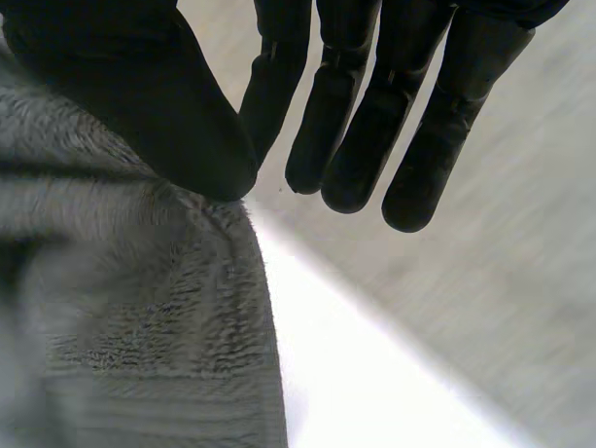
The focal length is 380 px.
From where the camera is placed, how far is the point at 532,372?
474 millimetres

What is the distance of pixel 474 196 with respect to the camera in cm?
49.6

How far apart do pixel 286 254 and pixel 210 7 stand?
1.463 feet

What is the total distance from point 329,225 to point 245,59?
307mm

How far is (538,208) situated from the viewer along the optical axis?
46.9 centimetres

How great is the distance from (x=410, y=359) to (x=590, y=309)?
21.8cm

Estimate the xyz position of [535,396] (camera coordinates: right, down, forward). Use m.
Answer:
(0.292, 0.212, 0.473)

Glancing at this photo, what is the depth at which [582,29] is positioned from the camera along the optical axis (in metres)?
0.45

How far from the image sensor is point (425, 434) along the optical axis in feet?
1.33

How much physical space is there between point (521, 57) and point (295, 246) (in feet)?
1.28

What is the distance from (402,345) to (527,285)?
0.18 meters

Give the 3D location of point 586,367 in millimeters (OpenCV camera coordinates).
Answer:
(339, 168, 452)

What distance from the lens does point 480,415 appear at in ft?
1.62

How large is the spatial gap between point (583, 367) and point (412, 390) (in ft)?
0.66

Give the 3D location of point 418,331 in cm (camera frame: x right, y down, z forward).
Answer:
(16.4, 14.7, 52.5)

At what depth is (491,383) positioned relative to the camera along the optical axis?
1.611 feet

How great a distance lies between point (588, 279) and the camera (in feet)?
1.48

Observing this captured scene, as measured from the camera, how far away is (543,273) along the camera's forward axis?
18.40 inches
